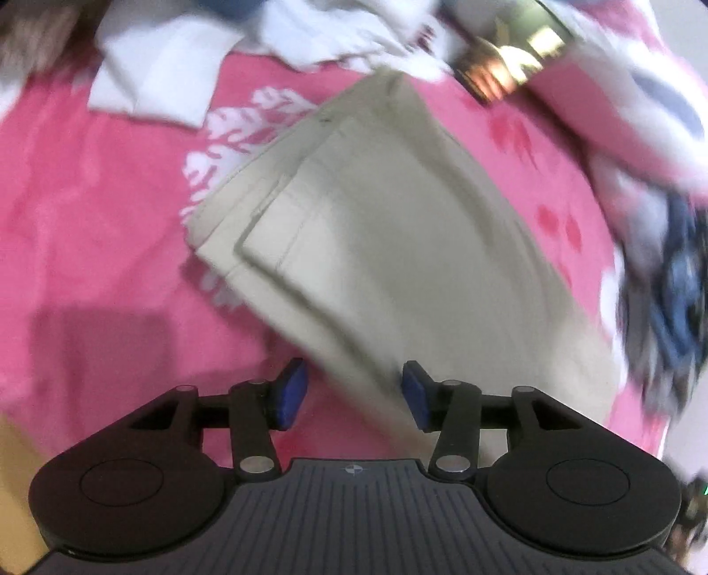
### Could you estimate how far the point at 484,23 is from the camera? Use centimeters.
30.6 centimeters

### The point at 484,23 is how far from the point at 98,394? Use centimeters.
54.3 centimeters

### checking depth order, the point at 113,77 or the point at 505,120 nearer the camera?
The point at 113,77

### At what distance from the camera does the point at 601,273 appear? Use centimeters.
40.1 centimeters

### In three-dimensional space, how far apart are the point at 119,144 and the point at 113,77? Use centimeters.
5.2 centimeters

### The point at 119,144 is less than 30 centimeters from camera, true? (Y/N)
Y

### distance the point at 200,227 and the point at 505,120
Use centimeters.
38.1 centimeters

